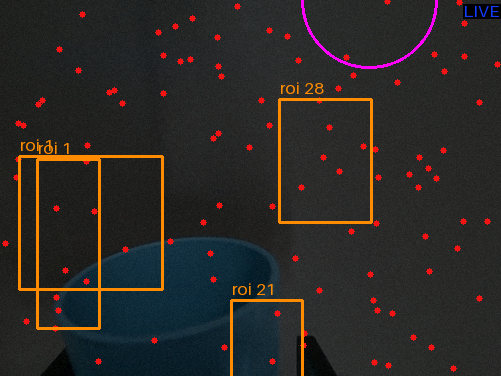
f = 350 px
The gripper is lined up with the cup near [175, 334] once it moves 0.2 centimetres left and 3.4 centimetres up.
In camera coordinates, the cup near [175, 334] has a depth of 9.8 centimetres.
